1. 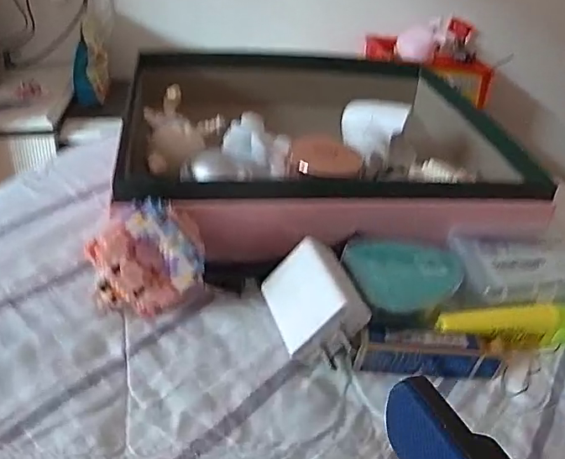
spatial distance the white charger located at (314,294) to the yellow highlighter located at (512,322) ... 11 centimeters.
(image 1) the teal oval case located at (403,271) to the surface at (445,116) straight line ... 24 centimeters.
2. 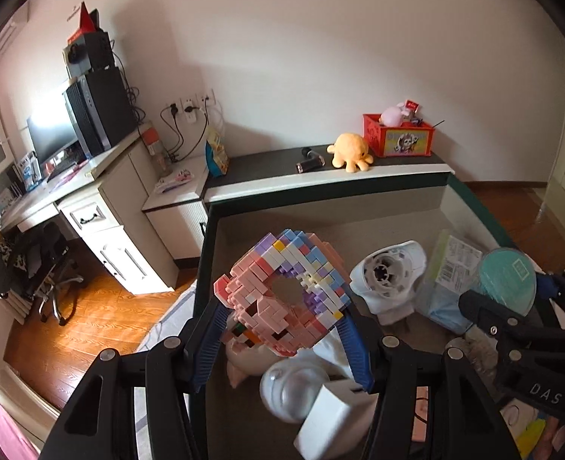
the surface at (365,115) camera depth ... 104 centimeters.
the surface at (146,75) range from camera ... 81 centimeters.
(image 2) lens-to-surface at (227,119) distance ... 104 centimeters.
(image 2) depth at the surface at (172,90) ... 89 centimeters.
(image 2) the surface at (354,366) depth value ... 7 centimeters.
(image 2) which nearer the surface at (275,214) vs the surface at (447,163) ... The surface at (275,214).
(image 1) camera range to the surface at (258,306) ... 27 centimeters.
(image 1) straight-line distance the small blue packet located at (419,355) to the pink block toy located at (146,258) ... 14 centimeters.
